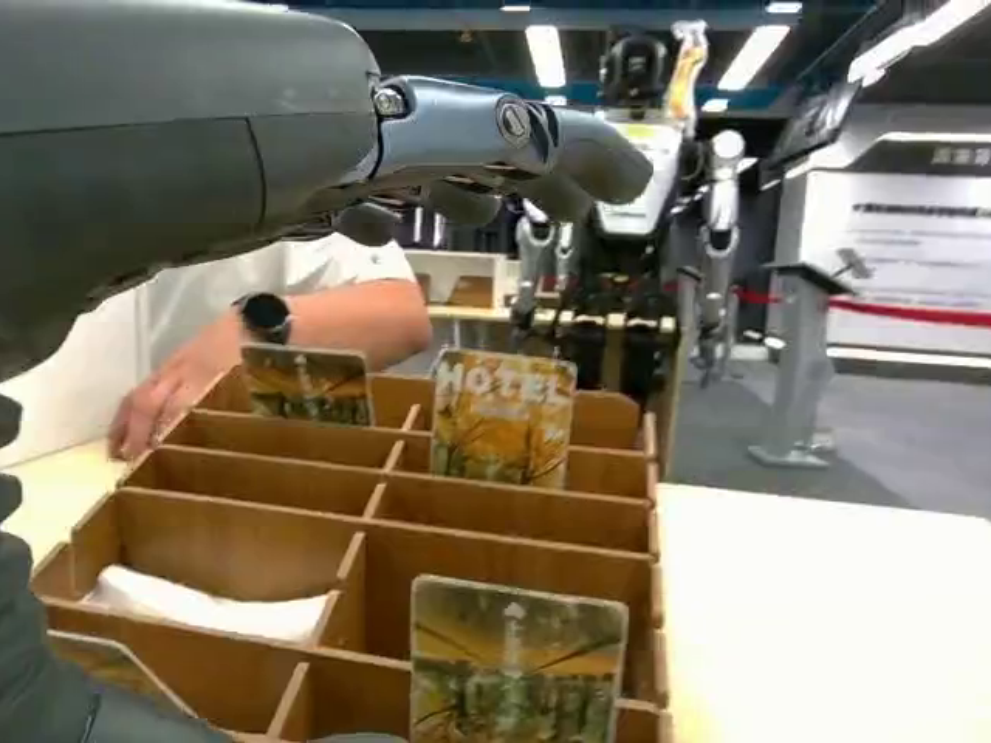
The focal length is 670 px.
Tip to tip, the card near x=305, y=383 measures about 5.2 cm.
